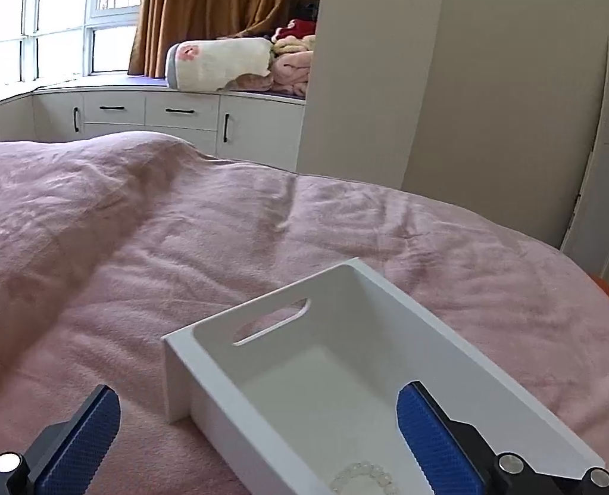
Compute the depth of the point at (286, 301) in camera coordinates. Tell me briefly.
10.8 inches, roughly.
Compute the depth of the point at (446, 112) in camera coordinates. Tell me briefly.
45.6 inches, roughly.
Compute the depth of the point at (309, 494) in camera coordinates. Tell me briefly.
5.5 inches, roughly.
